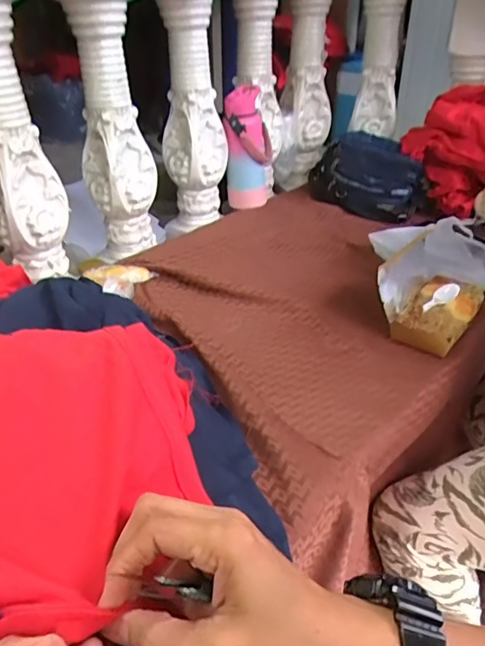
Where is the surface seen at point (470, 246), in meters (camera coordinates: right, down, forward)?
(0.442, -0.149, 0.980)

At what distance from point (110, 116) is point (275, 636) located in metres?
0.890

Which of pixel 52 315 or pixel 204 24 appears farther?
pixel 204 24

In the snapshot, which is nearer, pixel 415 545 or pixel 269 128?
pixel 415 545

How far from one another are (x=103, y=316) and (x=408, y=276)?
65.9 cm

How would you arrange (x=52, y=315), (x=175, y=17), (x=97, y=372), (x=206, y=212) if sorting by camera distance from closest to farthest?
(x=97, y=372), (x=52, y=315), (x=175, y=17), (x=206, y=212)

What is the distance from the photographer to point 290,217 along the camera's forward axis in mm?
1153

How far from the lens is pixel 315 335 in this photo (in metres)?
0.843

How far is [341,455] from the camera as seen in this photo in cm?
62.8

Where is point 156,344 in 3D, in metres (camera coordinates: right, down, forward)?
(-0.073, 0.018, 0.426)

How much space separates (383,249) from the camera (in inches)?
40.06

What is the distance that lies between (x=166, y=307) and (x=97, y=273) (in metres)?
0.160

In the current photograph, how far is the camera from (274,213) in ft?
3.865

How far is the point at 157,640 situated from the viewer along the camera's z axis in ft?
0.788

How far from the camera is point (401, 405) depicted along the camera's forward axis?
705 mm

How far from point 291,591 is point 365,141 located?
1164mm

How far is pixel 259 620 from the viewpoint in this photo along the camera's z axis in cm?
24.2

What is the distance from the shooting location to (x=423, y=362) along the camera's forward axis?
791 millimetres

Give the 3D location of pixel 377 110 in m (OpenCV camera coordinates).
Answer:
(0.344, -0.543, 1.287)

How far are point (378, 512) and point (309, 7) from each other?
1125 mm

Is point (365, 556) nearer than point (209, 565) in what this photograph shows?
No

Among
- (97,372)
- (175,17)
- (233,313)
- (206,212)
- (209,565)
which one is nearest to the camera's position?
(209,565)

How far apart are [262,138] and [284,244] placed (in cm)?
25.4
